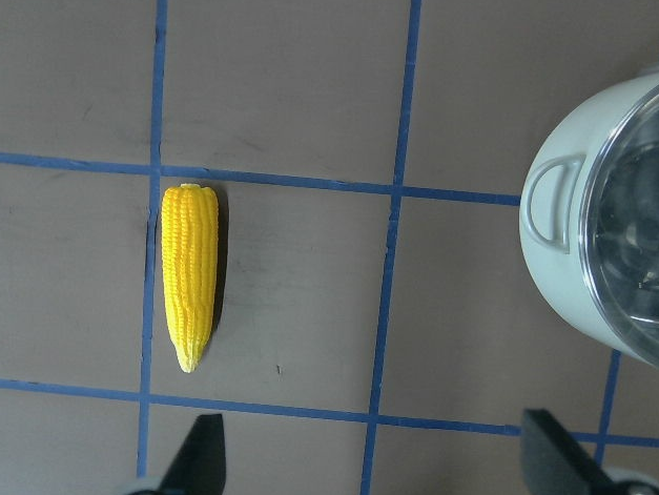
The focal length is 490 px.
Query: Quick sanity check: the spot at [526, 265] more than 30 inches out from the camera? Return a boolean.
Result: false
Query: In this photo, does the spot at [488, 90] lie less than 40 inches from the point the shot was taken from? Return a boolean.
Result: true
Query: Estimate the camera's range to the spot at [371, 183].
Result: 18.8 inches
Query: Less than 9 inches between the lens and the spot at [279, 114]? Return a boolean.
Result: false
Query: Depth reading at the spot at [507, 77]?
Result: 18.2 inches
